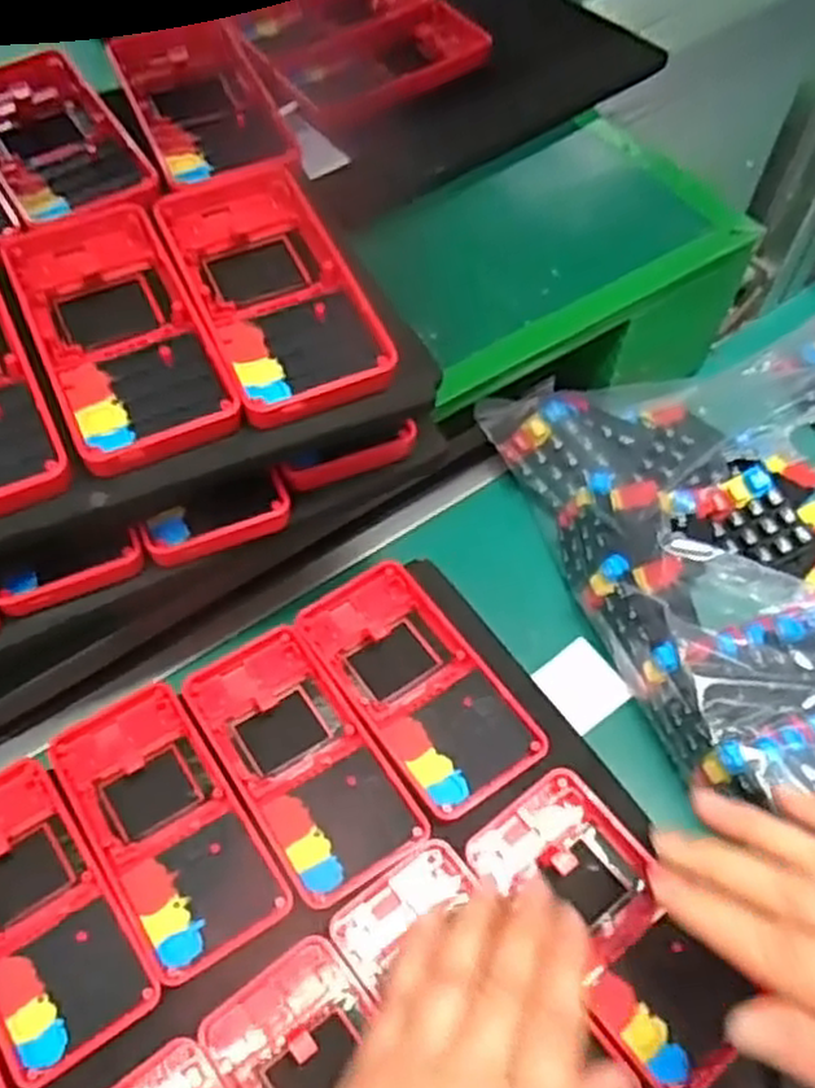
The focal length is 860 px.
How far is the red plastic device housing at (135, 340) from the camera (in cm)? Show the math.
Edges: (75, 217), (169, 457)
Actual span ≈ 10.2 cm
Span in the image = √((169 - 75)² + (457 - 217)²) = 258 px
Distance from the camera = focal length × actual span / span in the image = 860 × 10.2 / 258 = 34.0 cm
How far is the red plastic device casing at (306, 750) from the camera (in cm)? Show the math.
Edges: (236, 650), (373, 878)
Actual span ≈ 12.0 cm
Span in the image = √((373 - 236)² + (878 - 650)²) = 266 px
Distance from the camera = focal length × actual span / span in the image = 860 × 12.0 / 266 = 38.8 cm
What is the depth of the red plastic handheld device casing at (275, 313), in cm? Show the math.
Edges: (224, 179), (332, 408)
Actual span ≈ 10.2 cm
Span in the image = √((332 - 224)² + (408 - 179)²) = 253 px
Distance from the camera = focal length × actual span / span in the image = 860 × 10.2 / 253 = 34.7 cm
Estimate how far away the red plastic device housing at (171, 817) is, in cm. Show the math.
Edges: (107, 708), (237, 949)
Actual span ≈ 11.9 cm
Span in the image = √((237 - 107)² + (949 - 708)²) = 274 px
Distance from the camera = focal length × actual span / span in the image = 860 × 11.9 / 274 = 37.4 cm
